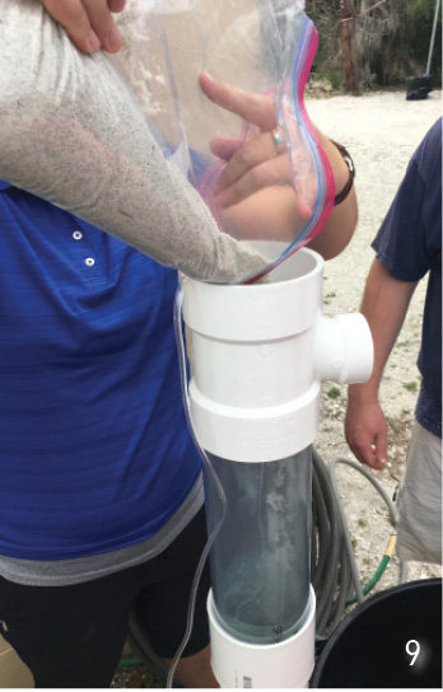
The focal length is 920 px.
1. What's the distance to the clear plastic cylinder from the camera position? Reply in plain English.
The distance from the camera to the clear plastic cylinder is 961 millimeters.
2. Test: the pvc pipe assembly width greater than 190 millimeters?
no
3. Hey, how wide's the clear plastic cylinder? Reply in plain English.
Edge to edge, the clear plastic cylinder spans 100 millimeters.
